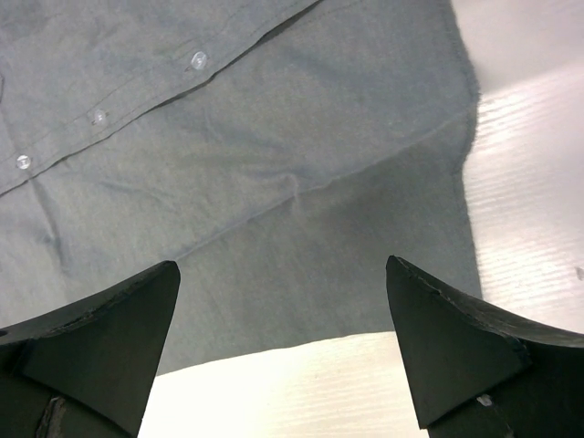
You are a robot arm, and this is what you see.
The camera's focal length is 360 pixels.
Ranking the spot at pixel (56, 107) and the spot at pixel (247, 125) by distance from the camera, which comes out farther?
Checking the spot at pixel (56, 107) against the spot at pixel (247, 125), the farther from the camera turns out to be the spot at pixel (56, 107).
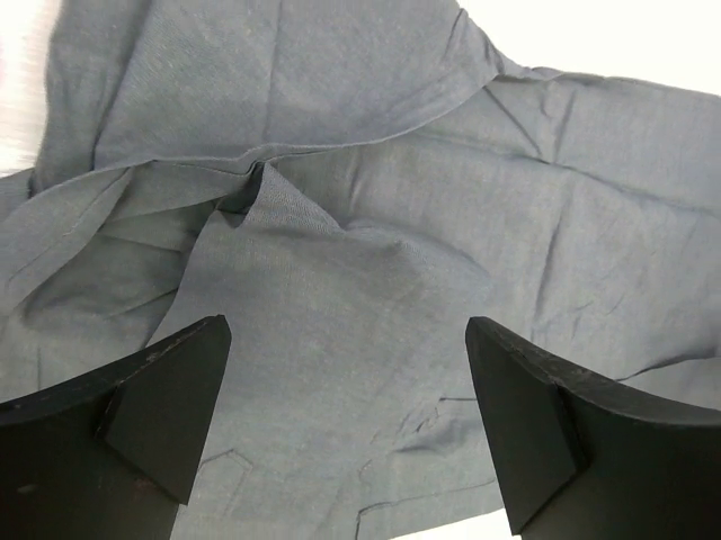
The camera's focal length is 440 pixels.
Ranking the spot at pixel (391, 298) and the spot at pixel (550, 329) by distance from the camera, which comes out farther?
Checking the spot at pixel (391, 298) against the spot at pixel (550, 329), the farther from the camera turns out to be the spot at pixel (550, 329).
